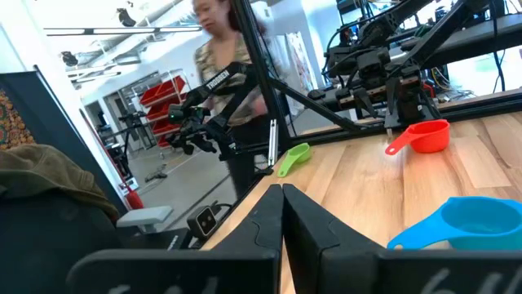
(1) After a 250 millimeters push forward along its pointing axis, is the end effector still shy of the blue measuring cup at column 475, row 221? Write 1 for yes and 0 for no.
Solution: 0
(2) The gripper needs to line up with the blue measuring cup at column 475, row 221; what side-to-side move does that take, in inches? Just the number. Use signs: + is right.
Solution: 9.7
